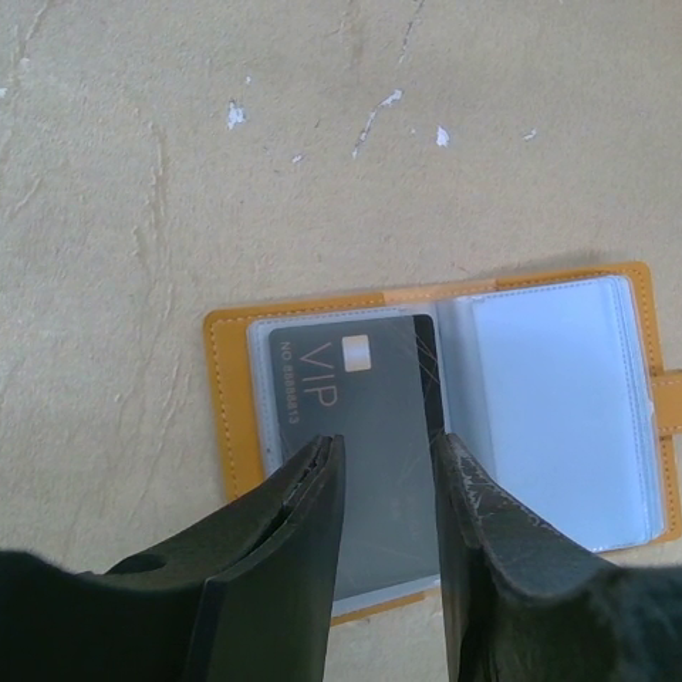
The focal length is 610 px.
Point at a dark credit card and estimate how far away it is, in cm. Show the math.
Location: (354, 368)
Edges: (349, 321), (379, 588)
Size in the image = sqrt((379 - 349)**2 + (588 - 321)**2) = 269 px
Physical size ~ 8.5 cm
Depth = focal length * physical size / size in the image = 610 * 8.5 / 269 = 19.3 cm
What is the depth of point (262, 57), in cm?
19.5
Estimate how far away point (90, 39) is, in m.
0.18
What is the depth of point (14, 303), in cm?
16.7
